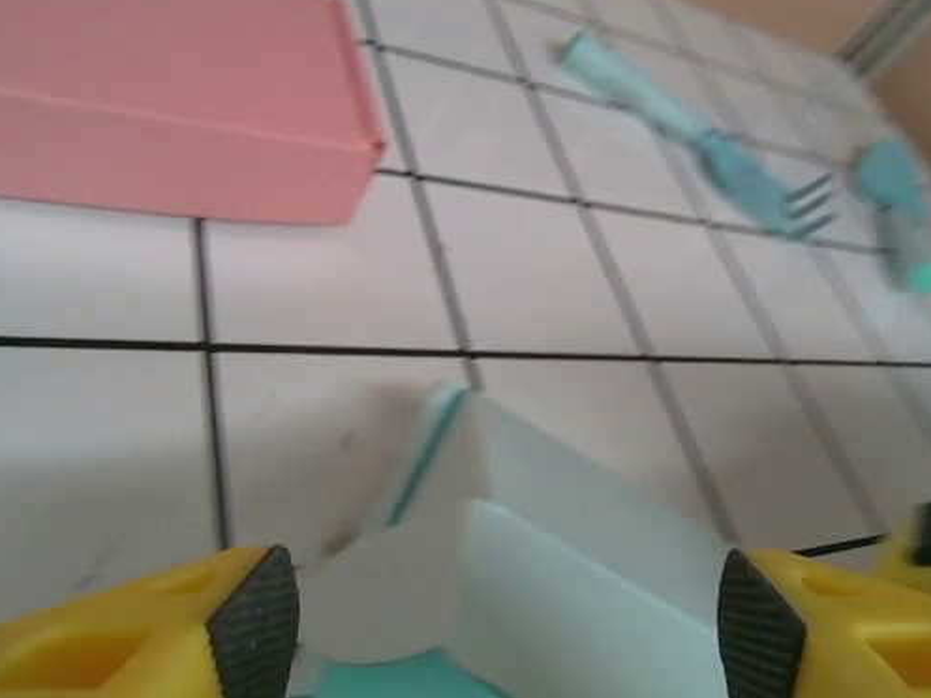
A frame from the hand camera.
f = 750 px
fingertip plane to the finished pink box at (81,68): 177 millimeters
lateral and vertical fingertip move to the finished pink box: left 136 millimeters / up 37 millimeters
